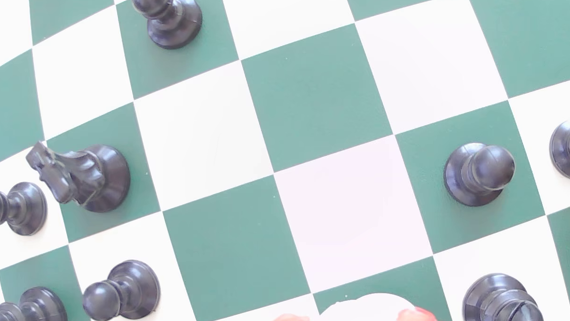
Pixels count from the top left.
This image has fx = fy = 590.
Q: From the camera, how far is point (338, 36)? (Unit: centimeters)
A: 17.1
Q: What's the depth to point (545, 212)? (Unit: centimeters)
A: 15.7
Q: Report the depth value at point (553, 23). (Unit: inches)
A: 6.4
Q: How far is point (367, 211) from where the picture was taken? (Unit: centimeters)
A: 16.4
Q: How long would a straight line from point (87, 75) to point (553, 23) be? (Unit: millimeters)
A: 152
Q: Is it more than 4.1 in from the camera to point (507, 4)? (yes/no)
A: Yes
